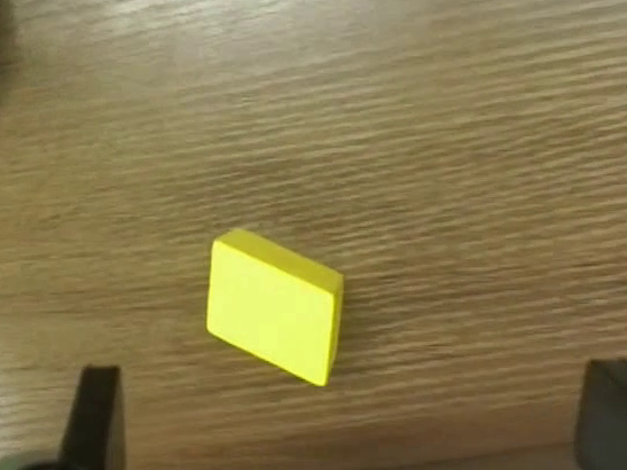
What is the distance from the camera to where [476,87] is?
284mm

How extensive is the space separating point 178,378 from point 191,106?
0.328 feet

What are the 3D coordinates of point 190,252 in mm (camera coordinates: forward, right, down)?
(301, -44, 6)

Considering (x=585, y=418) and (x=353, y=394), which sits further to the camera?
(x=353, y=394)

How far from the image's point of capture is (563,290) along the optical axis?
0.945ft

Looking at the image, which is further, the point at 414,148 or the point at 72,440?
the point at 414,148

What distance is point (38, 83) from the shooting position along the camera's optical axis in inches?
11.80

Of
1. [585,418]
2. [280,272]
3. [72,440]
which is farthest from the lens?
[280,272]

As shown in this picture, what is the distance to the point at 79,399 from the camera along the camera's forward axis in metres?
0.135

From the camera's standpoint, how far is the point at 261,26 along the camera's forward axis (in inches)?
11.39

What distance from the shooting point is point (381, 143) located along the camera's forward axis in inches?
11.37

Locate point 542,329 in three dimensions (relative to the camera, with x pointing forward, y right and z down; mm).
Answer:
(290, 75, 32)

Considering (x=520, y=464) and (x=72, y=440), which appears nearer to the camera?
(x=72, y=440)

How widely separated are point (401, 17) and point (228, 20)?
0.057m

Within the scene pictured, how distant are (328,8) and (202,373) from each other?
0.135 metres

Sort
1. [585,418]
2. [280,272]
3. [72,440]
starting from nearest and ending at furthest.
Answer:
[72,440], [585,418], [280,272]

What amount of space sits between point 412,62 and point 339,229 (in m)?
0.059

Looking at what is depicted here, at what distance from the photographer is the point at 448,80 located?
11.21 inches

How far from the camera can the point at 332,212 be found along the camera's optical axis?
0.962 feet

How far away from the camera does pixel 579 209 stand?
285 millimetres

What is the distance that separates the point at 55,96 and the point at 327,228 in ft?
0.357

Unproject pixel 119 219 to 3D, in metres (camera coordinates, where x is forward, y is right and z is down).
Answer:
(0.302, -0.071, -0.006)

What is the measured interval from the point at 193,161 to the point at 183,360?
2.90 inches
